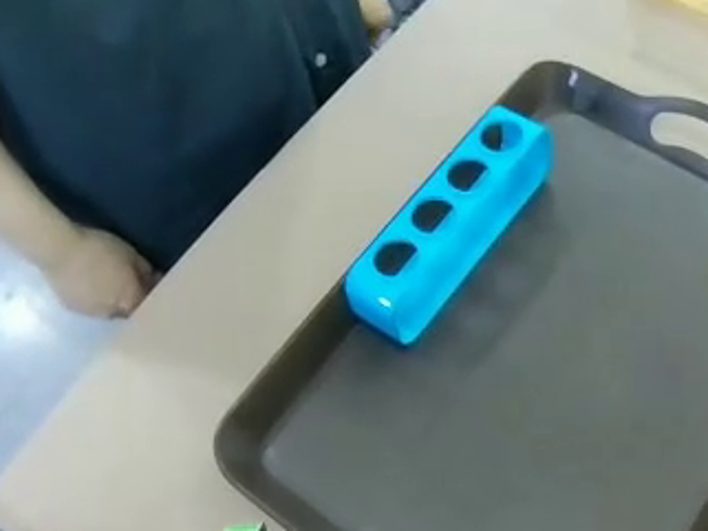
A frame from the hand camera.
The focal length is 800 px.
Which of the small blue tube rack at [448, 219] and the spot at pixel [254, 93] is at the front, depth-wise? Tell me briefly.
the small blue tube rack at [448, 219]
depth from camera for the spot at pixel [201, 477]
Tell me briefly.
I'd say 502 millimeters.
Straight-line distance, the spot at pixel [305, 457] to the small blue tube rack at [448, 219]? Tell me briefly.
It comes to 174 millimeters.
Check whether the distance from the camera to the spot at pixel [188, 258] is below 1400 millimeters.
yep
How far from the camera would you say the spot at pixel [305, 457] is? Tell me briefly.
Roughly 493 millimeters from the viewpoint.
